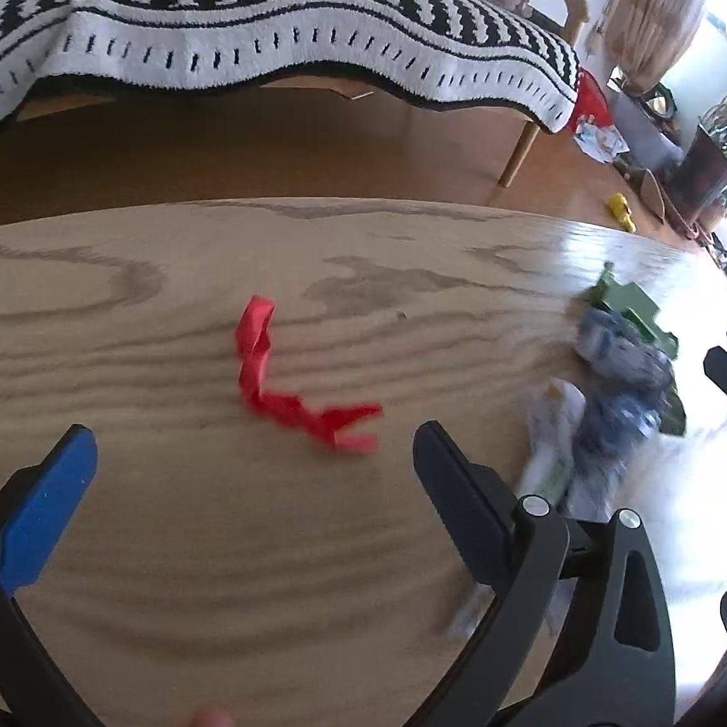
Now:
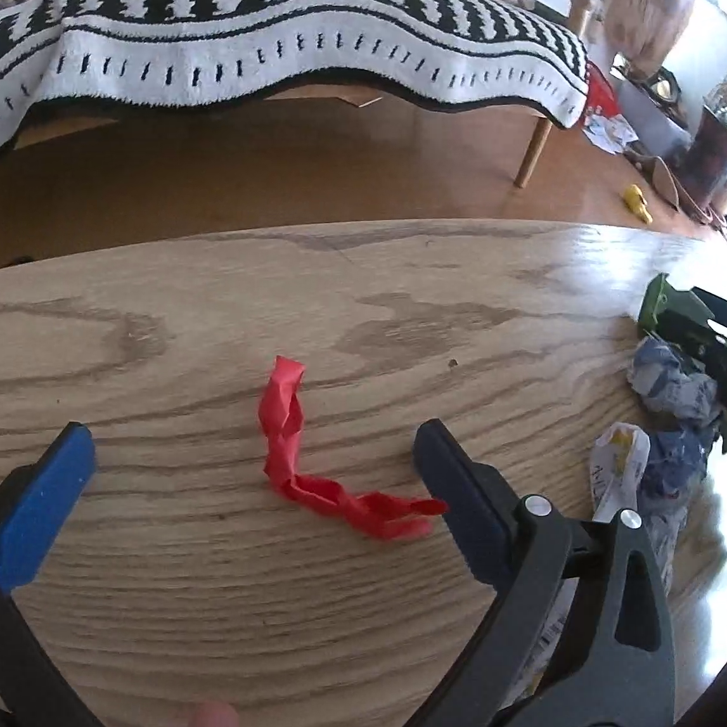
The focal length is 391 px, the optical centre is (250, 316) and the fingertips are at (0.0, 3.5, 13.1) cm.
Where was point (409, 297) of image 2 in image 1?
[367, 260]
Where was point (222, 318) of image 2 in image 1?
[210, 267]
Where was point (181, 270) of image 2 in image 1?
[176, 228]
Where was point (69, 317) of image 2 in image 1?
[79, 262]
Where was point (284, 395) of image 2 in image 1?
[256, 325]
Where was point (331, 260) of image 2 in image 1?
[303, 226]
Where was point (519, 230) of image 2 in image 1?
[477, 214]
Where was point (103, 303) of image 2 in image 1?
[109, 252]
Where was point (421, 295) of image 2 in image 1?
[377, 259]
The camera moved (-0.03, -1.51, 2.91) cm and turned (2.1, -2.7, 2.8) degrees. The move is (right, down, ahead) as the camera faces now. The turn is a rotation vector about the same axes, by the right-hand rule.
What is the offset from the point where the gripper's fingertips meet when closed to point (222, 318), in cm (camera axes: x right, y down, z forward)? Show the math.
Match in image 1: (210, 267)
Lens distortion: small
Corrected for the turn = (210, 267) rotated by (-2.1, 2.7, -2.8) degrees = (227, 283)
Disparity in y = 283 − 318 = -35 px
Pixels from centre = 283 − 316 = -33 px
Depth = (focal length × move down − pixels from centre × move ahead) ÷ disparity = (391 × (-1.51) − (-33) × 2.91) ÷ (-35) = (-590.41 − (-96.03)) ÷ (-35) = -494.38 ÷ (-35) = 14.1 cm
Right of the camera = (x − centre x) × depth ÷ focal length = (222 − 250) × 14.1 ÷ 391 = -1.0 cm
Down from the camera = (y − centre y) × depth ÷ focal length = (318 − 316) × 14.1 ÷ 391 = 0.1 cm
Offset = (right, down, depth) − fingertips = (-1.0, 0.1, 14.1) − (0.0, 3.5, 13.1) = (-1.0, -3.4, 1.0) cm
Between the fingers? no
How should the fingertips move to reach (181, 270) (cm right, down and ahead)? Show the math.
Match in image 1: (176, 228)
Lens distortion: too large to triangulate
Depth by eye ≈ 15.2 cm
Right of the camera = (x − centre x) × depth ÷ focal length = (181 − 250) × 15.2 ÷ 391 = -2.7 cm
Down from the camera = (y − centre y) × depth ÷ focal length = (270 − 316) × 15.2 ÷ 391 = -1.8 cm
Offset = (right, down, depth) − fingertips = (-2.7, -1.8, 15.2) − (0.0, 3.5, 13.1) = (-2.7, -5.3, 2.1) cm
Between the fingers? no
